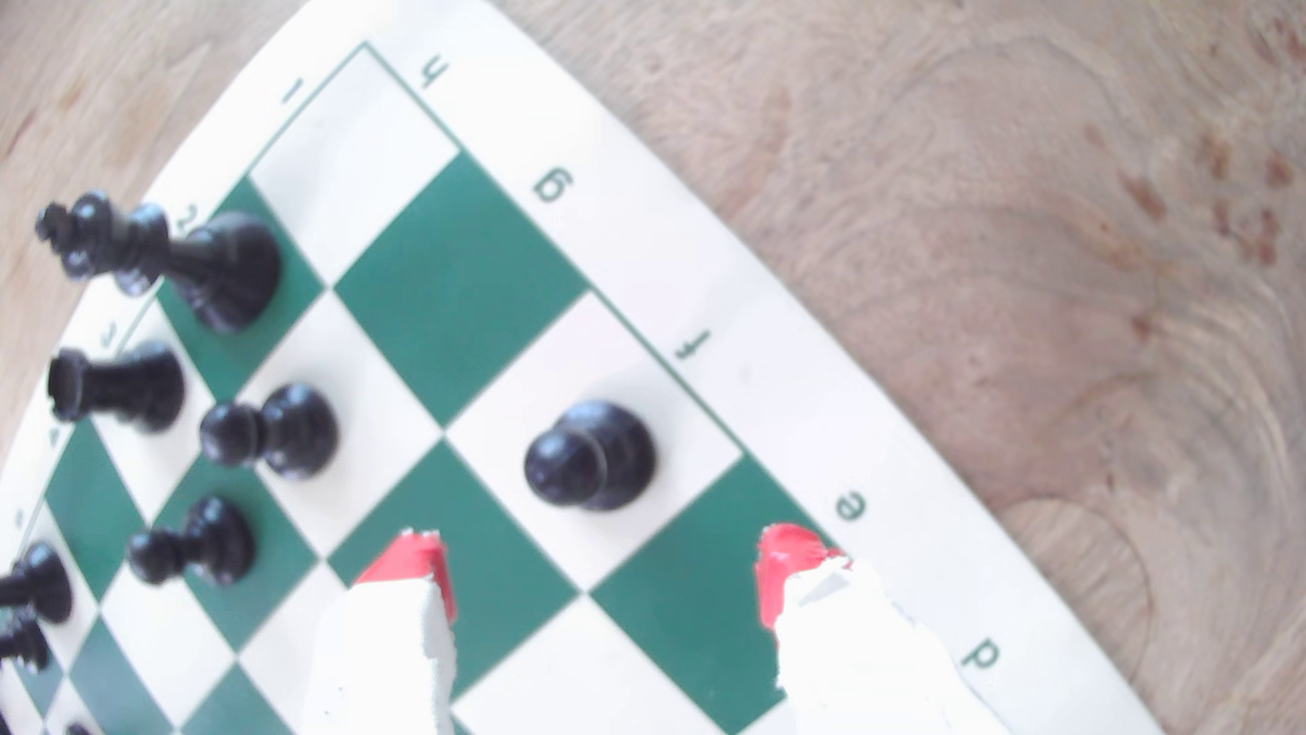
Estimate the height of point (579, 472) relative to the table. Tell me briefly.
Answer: Its height is 0.024 m.
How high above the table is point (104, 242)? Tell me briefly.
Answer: Its height is 0.050 m.
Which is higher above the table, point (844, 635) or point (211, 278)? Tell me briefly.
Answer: Point (844, 635) is higher.
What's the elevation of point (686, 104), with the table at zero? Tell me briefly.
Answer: Its height is 0.000 m.
